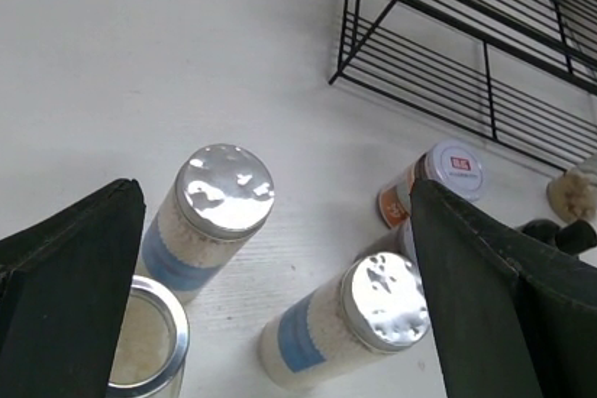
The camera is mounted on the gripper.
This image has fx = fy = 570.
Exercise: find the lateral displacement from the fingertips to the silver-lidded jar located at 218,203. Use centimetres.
4 cm to the left
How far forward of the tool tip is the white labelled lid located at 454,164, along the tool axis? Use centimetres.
around 21 cm
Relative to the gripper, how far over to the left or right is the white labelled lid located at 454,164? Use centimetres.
14 cm to the right
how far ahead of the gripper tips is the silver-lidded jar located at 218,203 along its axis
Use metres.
around 0.09 m
